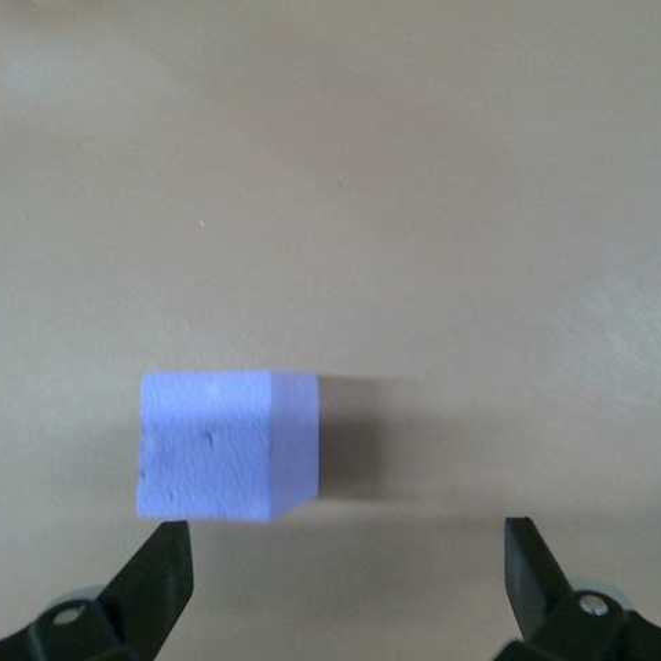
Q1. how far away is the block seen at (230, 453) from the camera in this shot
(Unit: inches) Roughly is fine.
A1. The range from the camera to the block seen at (230, 453) is 8 in.

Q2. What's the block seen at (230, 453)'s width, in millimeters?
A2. Width-wise, the block seen at (230, 453) comes in at 78 mm.

